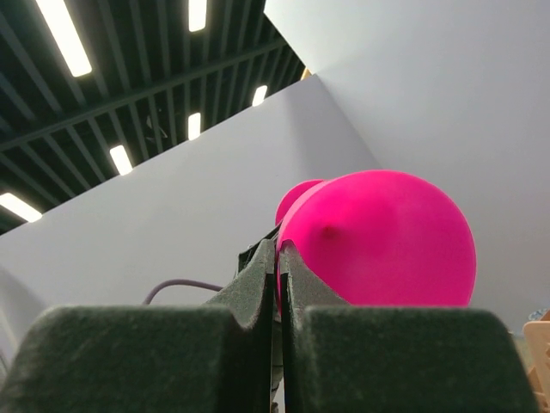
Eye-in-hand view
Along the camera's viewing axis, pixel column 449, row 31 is 25 inches out.
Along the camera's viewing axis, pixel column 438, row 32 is 26 inches out.
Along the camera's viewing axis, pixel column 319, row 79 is 41 inches out.
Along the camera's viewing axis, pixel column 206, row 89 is 107 inches out.
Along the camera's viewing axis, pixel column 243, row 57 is 97 inches out.
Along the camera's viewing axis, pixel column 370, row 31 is 31 inches out.
